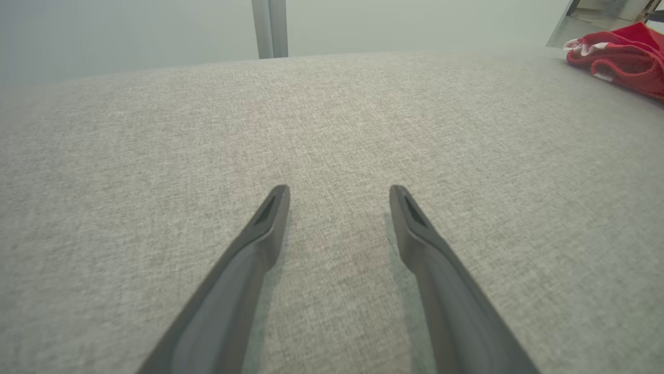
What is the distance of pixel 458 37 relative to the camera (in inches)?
29.07

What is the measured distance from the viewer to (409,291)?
90mm

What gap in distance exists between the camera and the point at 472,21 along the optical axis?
718mm

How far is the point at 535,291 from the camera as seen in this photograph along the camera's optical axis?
0.303ft

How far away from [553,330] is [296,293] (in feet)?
0.30

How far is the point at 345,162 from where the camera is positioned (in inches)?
5.33

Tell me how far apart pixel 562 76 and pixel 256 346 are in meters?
0.38

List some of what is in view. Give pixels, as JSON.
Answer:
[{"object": "garment", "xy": [622, 52]}]

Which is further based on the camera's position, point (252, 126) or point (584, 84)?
point (584, 84)

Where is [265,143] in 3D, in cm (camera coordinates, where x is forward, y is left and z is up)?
(14.4, 3.7, 2.0)

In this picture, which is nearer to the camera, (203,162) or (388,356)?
(388,356)

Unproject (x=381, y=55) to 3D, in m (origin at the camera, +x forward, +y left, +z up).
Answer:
(0.297, -0.059, 0.145)

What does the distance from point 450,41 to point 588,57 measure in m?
0.51

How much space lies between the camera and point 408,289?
0.09 metres

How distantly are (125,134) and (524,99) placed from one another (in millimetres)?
294

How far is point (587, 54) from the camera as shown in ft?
0.95

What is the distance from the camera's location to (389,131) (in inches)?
6.27

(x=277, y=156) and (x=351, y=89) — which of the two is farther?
(x=351, y=89)
